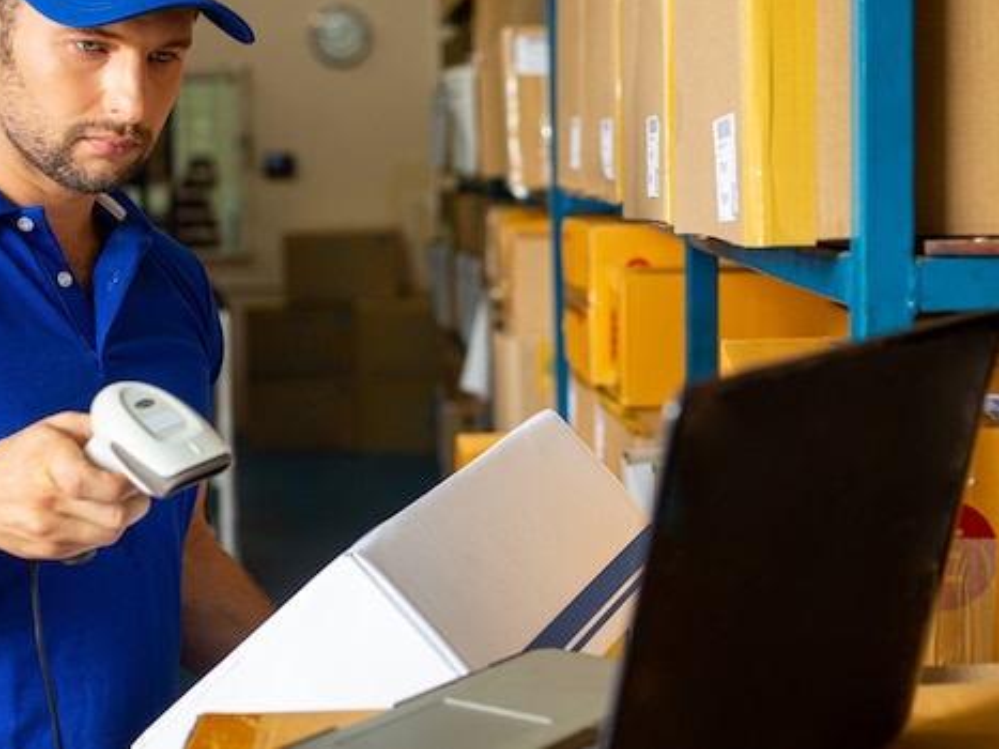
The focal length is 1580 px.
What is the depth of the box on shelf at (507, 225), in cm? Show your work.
Edge pixels: (499, 204), (499, 288)
Physical size ≈ 22.5 cm
Size in pixels = 288 - 204 = 84 px
Depth = focal length * physical size / size in pixels = 1580 * 22.5 / 84 = 423.2 cm
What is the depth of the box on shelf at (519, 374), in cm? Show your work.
Edge pixels: (505, 332), (506, 431)
Physical size ≈ 23.9 cm
Size in pixels = sqrt((506 - 505)^2 + (431 - 332)^2) = 99 px
Depth = focal length * physical size / size in pixels = 1580 * 23.9 / 99 = 381.4 cm
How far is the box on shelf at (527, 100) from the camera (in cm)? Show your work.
Edge pixels: (521, 24), (527, 196)
Physical size ≈ 39.6 cm
Size in pixels = sqrt((527 - 521)^2 + (196 - 24)^2) = 172 px
Depth = focal length * physical size / size in pixels = 1580 * 39.6 / 172 = 363.8 cm
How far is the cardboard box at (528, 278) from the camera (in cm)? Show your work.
Edge pixels: (526, 231), (525, 337)
Physical size ≈ 26.2 cm
Size in pixels = sqrt((526 - 525)^2 + (337 - 231)^2) = 106 px
Depth = focal length * physical size / size in pixels = 1580 * 26.2 / 106 = 390.5 cm
